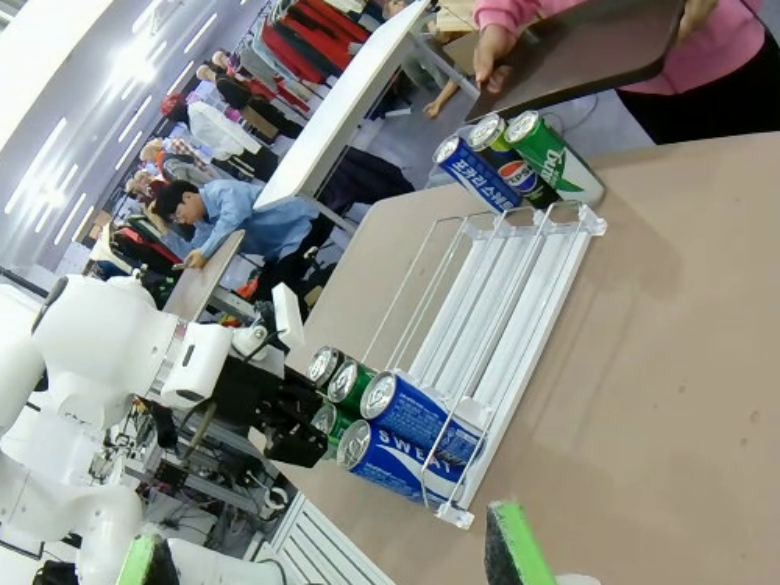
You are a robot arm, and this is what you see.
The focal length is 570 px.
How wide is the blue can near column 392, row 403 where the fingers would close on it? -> 4.6 cm.
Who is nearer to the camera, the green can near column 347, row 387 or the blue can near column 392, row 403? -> The blue can.
